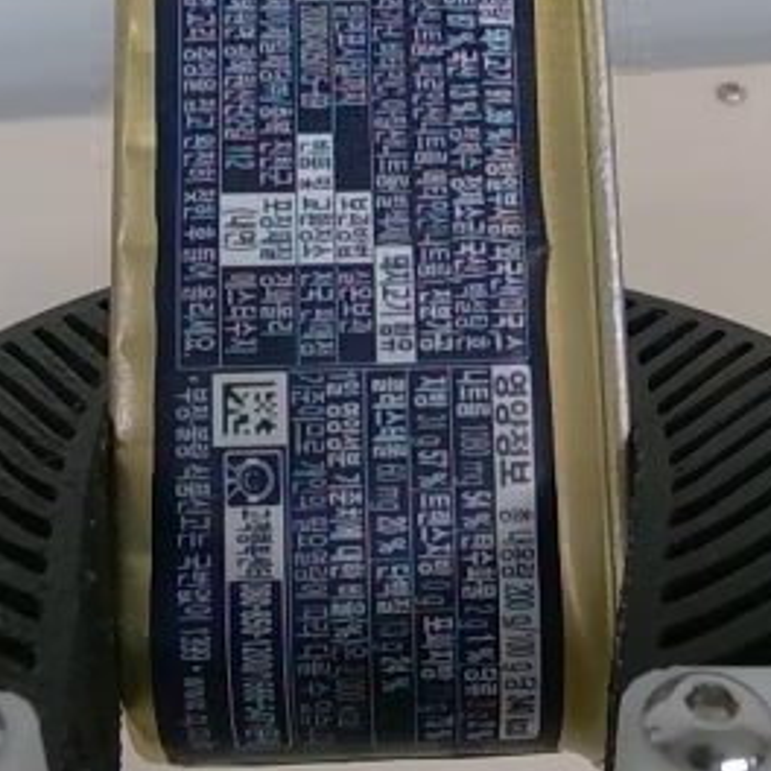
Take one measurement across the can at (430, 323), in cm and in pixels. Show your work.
True size ≈ 4.5 cm
Edge pixels: (113, 335), (621, 316)
Apparent size = √((621 - 113)² + (335 - 316)²) = 508 px
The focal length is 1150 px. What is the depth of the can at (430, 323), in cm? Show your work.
Depth = focal length × true size / apparent size = 1150 × 4.5 / 508 = 10.2 cm
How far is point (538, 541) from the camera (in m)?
0.099
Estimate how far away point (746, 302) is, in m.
0.454
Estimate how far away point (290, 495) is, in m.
0.099
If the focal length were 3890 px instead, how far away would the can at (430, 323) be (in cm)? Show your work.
Depth = focal length × true size / apparent size = 3890 × 4.5 / 508 = 34.5 cm
